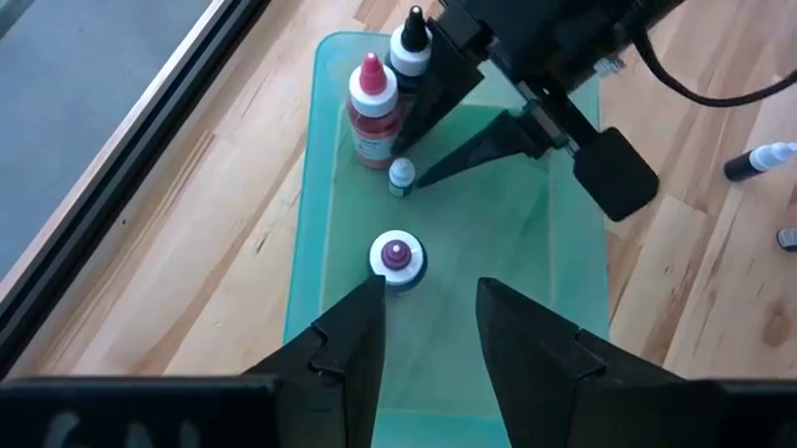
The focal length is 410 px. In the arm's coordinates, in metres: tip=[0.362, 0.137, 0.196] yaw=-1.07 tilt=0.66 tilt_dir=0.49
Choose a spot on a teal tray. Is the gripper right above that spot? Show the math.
Teal tray: pixel (504, 223)
Spot straight below the gripper: (415, 334)
Error right in the picture ≈ 0.070 m
Error up in the picture ≈ 0.082 m
Picture right, in the arm's axes = (cos(yaw), sin(yaw)) = (cos(-1.07), sin(-1.07)) = (0.480, -0.877)
Picture up, in the arm's axes = (-sin(yaw), cos(yaw)) = (0.877, 0.480)
Move = error right × picture right + error up × picture up = 0.070 × (0.480, -0.877) + 0.082 × (0.877, 0.480) = (0.106, -0.022) m
Target = tip + move = (0.362, 0.137) + (0.106, -0.022) = (0.468, 0.115) m
Length of the move = √(0.106² + (-0.022)²) = 0.108 m
Lined up (within 0.02 m)? 0.108 ≥ 0.02, so no
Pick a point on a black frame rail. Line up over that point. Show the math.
Black frame rail: pixel (37, 291)
Spot straight below the gripper: (415, 334)
Error right in the picture ≈ -0.260 m
Error up in the picture ≈ 0.027 m
Picture right, in the arm's axes = (cos(yaw), sin(yaw)) = (cos(-1.07), sin(-1.07)) = (0.480, -0.877)
Picture up, in the arm's axes = (-sin(yaw), cos(yaw)) = (0.877, 0.480)
Move = error right × picture right + error up × picture up = -0.260 × (0.480, -0.877) + 0.027 × (0.877, 0.480) = (-0.101, 0.241) m
Target = tip + move = (0.362, 0.137) + (-0.101, 0.241) = (0.261, 0.378) m
Length of the move = √((-0.101)² + 0.241²) = 0.261 m
Lined up already (within 0.02 m)? 0.261 ≥ 0.02, so no
